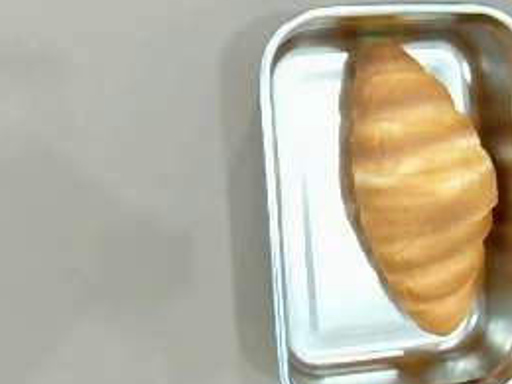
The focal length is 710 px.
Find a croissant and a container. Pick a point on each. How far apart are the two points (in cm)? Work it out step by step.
Croissant: pixel (416, 166), depth ~ 30.4 cm
Container: pixel (349, 347), depth ~ 36.9 cm
Difference across the image ~ 9.1 cm
Depth difference = 36.9 - 30.4 = 6.5 cm
Total distance = sqrt(difference across the image**2 + depth difference**2) = sqrt(9.1**2 + 6.5**2) = 11.2 cm
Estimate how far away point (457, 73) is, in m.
0.340
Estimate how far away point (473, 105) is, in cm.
34.0
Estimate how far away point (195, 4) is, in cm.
33.7
